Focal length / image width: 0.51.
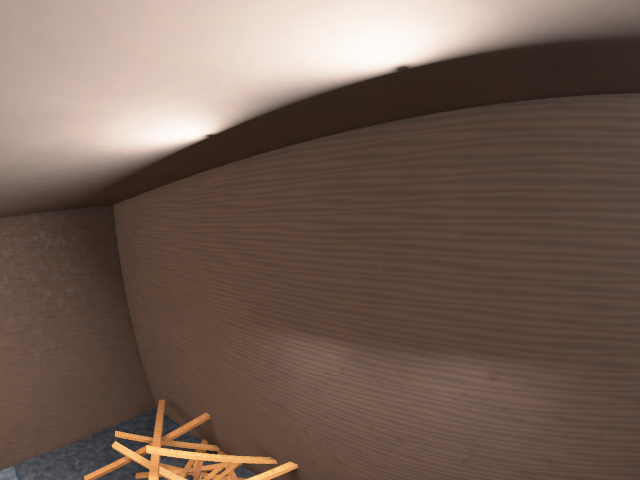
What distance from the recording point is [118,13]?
0.261 meters

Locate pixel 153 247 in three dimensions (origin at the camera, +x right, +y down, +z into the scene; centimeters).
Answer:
(-112.8, 5.1, 201.4)

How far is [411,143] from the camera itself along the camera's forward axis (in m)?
0.950

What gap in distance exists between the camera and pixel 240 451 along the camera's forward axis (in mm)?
1818

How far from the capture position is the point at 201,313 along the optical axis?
175.8 cm

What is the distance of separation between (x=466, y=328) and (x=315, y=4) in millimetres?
941

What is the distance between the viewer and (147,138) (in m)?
0.801

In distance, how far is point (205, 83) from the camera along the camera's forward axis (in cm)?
53.0

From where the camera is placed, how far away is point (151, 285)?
2123mm

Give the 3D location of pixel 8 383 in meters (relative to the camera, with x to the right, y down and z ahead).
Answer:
(-2.403, 1.107, 1.512)

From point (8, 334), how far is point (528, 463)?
3.207m

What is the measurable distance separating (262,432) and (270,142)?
153.9 cm

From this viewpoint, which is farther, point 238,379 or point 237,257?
point 238,379

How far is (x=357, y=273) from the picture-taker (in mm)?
1128

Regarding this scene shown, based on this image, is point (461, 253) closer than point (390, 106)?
No

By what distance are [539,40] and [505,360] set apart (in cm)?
87.4

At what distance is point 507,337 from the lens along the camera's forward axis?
0.846 metres

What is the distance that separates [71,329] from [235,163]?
2067 mm

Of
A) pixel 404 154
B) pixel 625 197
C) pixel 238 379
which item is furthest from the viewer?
pixel 238 379

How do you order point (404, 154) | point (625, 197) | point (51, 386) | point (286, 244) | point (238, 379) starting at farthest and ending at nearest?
point (51, 386) → point (238, 379) → point (286, 244) → point (404, 154) → point (625, 197)

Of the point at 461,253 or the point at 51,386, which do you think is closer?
the point at 461,253

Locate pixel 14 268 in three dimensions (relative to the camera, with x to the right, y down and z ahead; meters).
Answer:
(-2.308, 0.215, 1.690)

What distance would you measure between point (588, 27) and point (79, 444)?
3584mm
